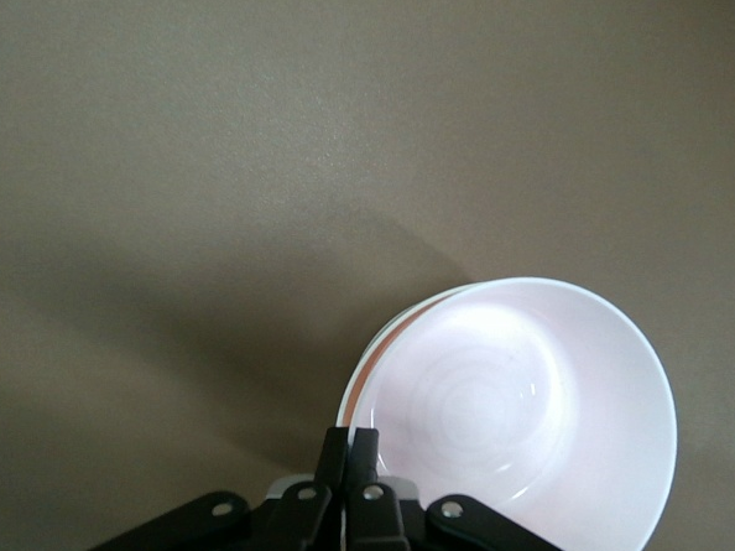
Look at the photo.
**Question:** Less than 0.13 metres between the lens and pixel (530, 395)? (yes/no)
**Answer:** no

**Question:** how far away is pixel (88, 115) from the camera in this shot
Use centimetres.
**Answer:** The depth is 19 centimetres.

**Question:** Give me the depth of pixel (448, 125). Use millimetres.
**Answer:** Around 213 millimetres.

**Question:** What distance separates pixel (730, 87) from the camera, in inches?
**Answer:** Roughly 9 inches.

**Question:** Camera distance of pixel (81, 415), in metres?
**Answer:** About 0.21 metres from the camera.

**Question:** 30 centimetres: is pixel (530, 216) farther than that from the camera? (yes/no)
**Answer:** no

